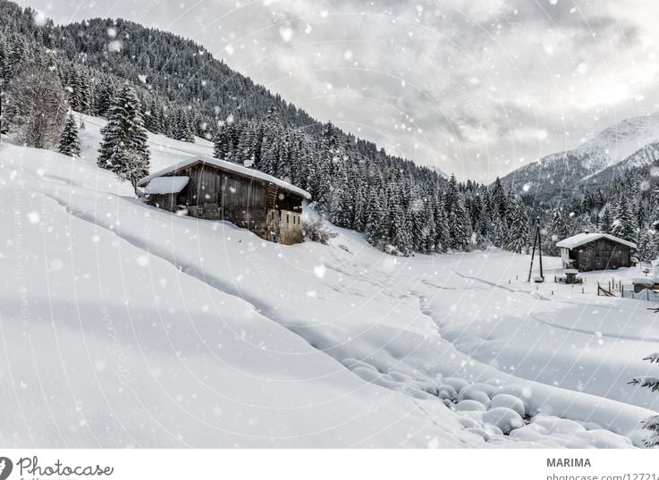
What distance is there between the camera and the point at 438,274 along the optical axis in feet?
139

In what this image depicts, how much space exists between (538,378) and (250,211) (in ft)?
64.8

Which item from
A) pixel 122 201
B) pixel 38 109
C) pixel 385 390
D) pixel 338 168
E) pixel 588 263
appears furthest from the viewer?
pixel 338 168

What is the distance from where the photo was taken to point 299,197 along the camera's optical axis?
30797mm

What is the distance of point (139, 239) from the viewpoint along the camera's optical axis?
12.4 m

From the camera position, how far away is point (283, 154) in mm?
57371

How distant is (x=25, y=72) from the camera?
1536 inches

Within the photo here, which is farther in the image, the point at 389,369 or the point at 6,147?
the point at 6,147

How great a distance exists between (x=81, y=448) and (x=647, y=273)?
2242 inches

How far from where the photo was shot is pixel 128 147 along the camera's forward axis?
39.8m

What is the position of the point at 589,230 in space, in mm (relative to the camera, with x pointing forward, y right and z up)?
(76200, 57050, 2229)

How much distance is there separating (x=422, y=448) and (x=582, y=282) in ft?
149

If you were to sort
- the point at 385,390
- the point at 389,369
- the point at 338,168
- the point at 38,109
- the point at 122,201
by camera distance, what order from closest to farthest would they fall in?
the point at 385,390
the point at 389,369
the point at 122,201
the point at 38,109
the point at 338,168

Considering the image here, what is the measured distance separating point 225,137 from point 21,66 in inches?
1239

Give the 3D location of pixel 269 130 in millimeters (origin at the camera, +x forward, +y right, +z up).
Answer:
(62091, -10753, 19651)

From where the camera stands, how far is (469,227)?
74663 mm

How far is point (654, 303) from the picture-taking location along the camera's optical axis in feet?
70.8

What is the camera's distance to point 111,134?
4010cm

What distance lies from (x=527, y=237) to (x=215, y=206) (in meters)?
72.4

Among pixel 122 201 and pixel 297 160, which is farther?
pixel 297 160

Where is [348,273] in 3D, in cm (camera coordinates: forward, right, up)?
(2495, 135, -240)

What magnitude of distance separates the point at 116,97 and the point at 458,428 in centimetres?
4737
